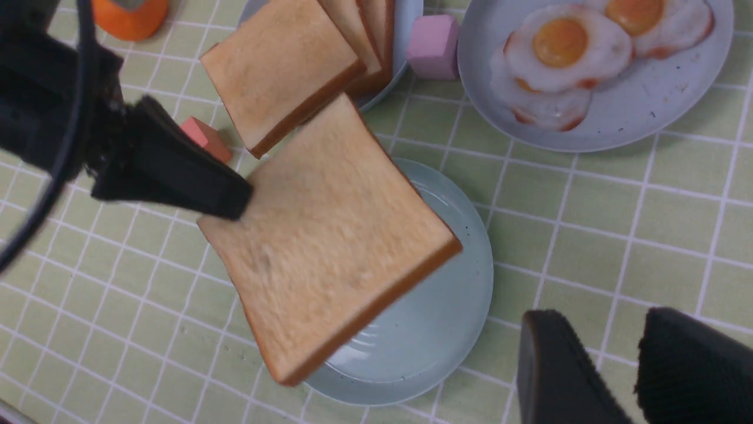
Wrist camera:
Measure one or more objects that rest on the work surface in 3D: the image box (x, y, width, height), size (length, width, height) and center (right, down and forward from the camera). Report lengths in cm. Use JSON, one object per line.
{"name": "pink cube", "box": [407, 15, 52, 65], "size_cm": [3.9, 3.6, 3.8], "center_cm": [5.0, -12.8, 43.1]}

